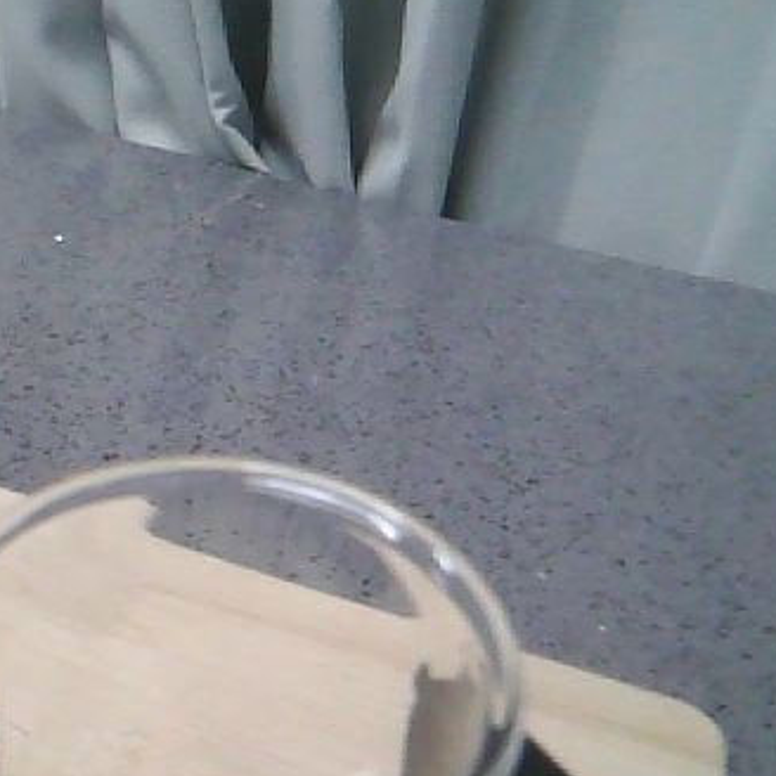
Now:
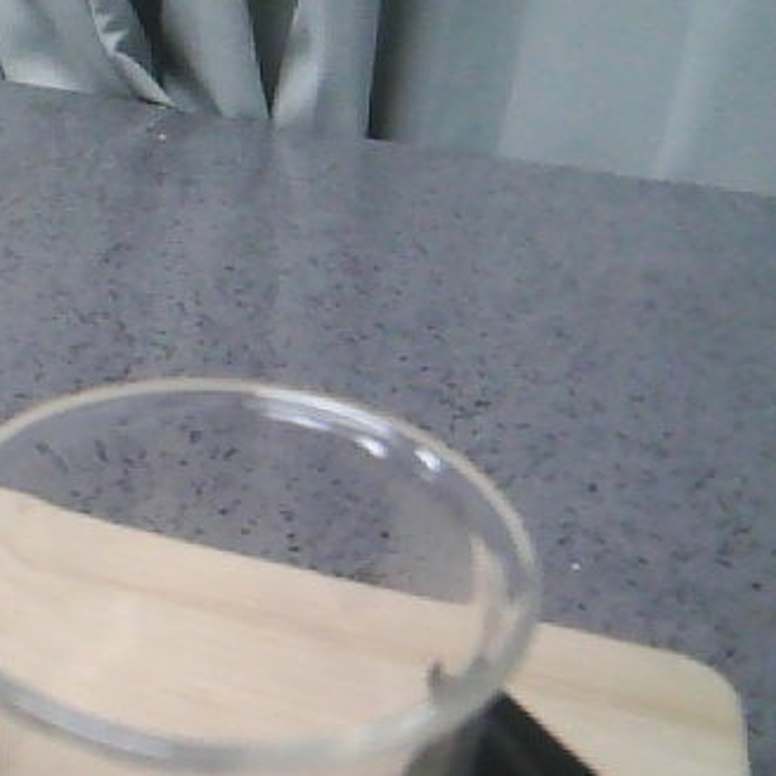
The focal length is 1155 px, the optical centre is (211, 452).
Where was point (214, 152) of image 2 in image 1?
[306, 224]
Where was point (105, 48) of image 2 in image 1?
[213, 119]
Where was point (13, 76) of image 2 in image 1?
[127, 135]
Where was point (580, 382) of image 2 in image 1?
[618, 467]
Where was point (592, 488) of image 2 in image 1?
[620, 563]
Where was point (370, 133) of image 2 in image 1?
[445, 212]
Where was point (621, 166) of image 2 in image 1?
[669, 260]
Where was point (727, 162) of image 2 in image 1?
[764, 266]
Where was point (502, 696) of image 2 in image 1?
on the gripper
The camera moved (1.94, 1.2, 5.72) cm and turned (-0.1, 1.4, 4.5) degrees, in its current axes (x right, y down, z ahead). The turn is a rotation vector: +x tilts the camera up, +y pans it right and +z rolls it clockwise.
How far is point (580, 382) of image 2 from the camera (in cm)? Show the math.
Same point in image 1: (618, 467)
Lens distortion: small
Corrected for the turn = (618, 467) rotated by (0.1, -1.4, -4.5) degrees = (586, 434)
Disparity in y = 434 − 382 = 52 px
Pixels from centre = 434 − 452 = -18 px
Depth = (focal length × move down − pixels from centre × move ahead) ÷ disparity = (1155 × 1.2 − (-18) × 5.72) ÷ 52 = (1386 − (-102.96)) ÷ 52 = 1488.96 ÷ 52 = 28.6 cm
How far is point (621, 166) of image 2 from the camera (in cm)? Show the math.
Same point in image 1: (669, 260)
Lens distortion: small
Corrected for the turn = (669, 260) rotated by (0.1, -1.4, -4.5) degrees = (620, 226)
Disparity in y = 226 − 166 = 60 px
Pixels from centre = 226 − 452 = -226 px
Depth = (focal length × move down − pixels from centre × move ahead) ÷ disparity = (1155 × 1.2 − (-226) × 5.72) ÷ 60 = (1386 − (-1292.72)) ÷ 60 = 2678.72 ÷ 60 = 44.6 cm
